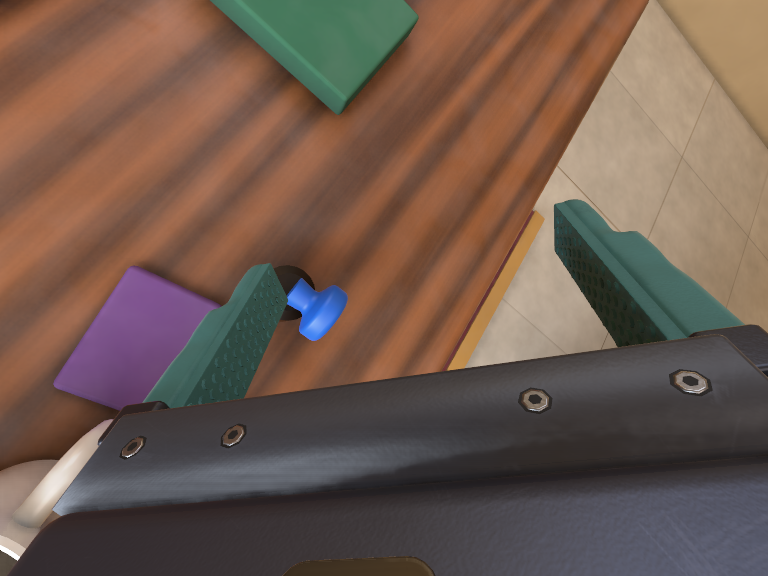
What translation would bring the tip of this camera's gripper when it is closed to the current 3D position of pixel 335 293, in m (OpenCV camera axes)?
(-0.038, 0.016, 0.070)

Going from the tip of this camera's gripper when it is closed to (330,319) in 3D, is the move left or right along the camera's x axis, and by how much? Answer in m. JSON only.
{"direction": "left", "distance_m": 0.040}

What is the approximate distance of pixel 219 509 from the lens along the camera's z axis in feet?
0.179

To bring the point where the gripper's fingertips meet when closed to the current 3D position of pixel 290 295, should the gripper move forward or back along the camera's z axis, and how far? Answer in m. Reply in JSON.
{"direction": "forward", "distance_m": 0.067}

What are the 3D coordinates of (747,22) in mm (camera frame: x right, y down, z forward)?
(1674, -1223, 1748)

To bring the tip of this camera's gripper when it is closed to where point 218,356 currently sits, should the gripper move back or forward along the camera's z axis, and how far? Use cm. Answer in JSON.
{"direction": "back", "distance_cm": 3.8}

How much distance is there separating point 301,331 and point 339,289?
0.033 m

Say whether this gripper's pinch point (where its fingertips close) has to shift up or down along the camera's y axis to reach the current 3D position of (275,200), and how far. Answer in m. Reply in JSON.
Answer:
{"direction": "up", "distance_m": 0.051}

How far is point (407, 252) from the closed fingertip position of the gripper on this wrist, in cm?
16.1

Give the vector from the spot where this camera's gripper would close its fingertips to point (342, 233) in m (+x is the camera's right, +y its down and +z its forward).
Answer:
(-0.041, -0.029, 0.140)

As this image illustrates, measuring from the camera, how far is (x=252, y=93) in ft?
0.910

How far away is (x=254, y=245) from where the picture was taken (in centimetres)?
26.7

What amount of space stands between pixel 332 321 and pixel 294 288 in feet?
0.096

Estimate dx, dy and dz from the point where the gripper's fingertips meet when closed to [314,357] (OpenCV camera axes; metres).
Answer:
(-0.060, 0.063, 0.122)

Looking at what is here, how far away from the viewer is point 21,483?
175 millimetres

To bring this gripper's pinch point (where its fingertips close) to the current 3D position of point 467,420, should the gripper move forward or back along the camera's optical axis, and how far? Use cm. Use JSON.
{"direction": "back", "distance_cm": 9.5}

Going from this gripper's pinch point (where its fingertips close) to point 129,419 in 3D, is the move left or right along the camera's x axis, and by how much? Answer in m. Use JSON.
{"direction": "left", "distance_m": 0.061}

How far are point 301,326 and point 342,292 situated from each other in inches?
1.23

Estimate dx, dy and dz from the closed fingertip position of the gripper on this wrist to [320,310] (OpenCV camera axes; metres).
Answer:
(-0.045, 0.025, 0.063)

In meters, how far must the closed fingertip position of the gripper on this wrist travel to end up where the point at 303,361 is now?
0.151
